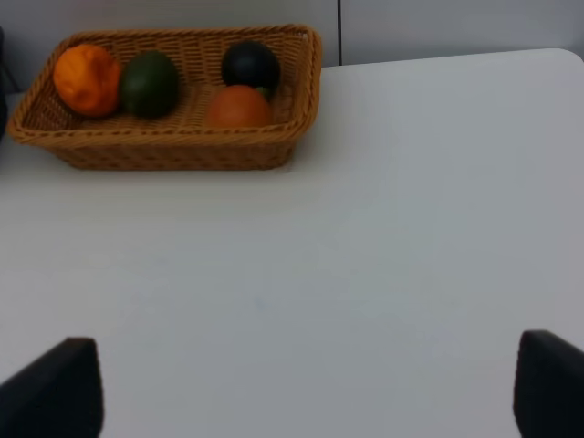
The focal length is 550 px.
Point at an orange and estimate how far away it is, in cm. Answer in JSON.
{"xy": [238, 107], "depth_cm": 53.7}
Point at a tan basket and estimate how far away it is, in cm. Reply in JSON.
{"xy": [120, 141], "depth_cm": 49.7}
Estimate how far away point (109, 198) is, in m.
0.54
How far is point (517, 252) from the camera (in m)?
0.47
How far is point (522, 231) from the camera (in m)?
0.48
